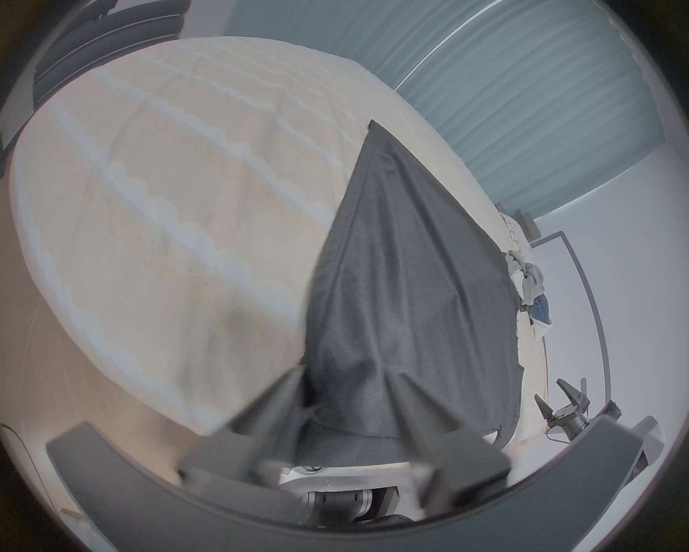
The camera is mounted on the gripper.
> Camera distance of the surface at (425,227)? (Unit: cm) Return JSON.
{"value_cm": 22.3}
> For the surface at (481,416) and the surface at (400,122), whose distance to the camera is larger? Return JSON.
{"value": "surface at (400,122)"}
> Checking: how far is the surface at (425,252) from my camera right now? (Unit: cm) Return JSON.
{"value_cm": 20.3}
